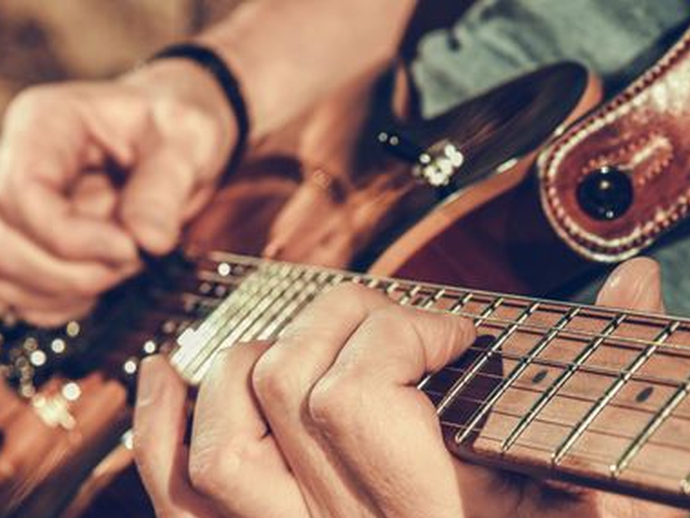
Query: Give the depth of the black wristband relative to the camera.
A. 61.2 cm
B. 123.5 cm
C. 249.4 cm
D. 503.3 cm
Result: A
